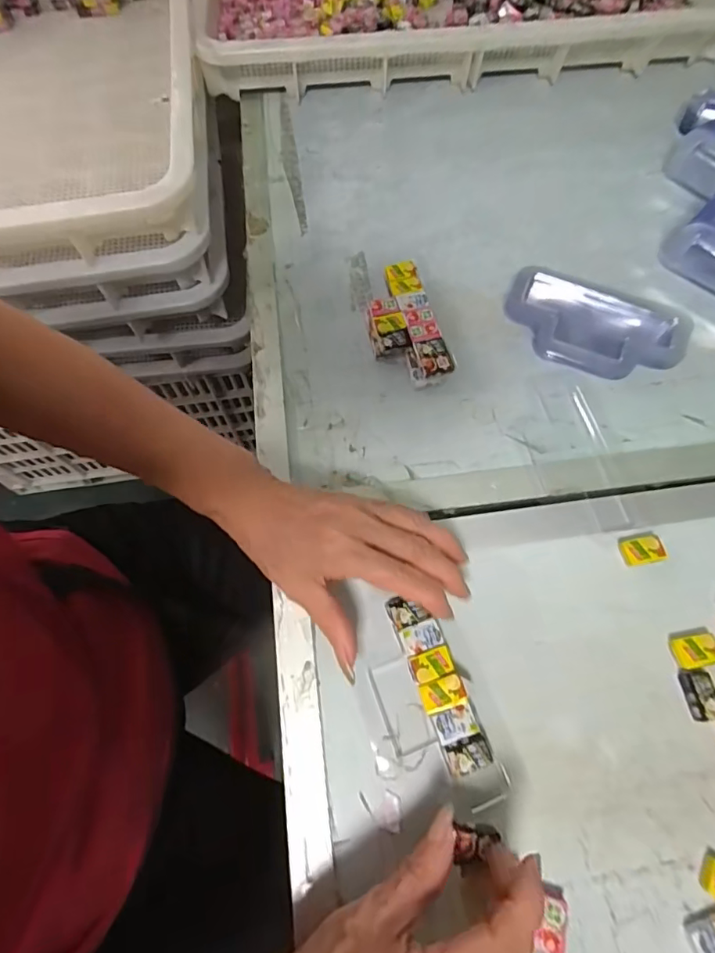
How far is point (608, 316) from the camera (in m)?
0.40
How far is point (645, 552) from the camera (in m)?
0.34
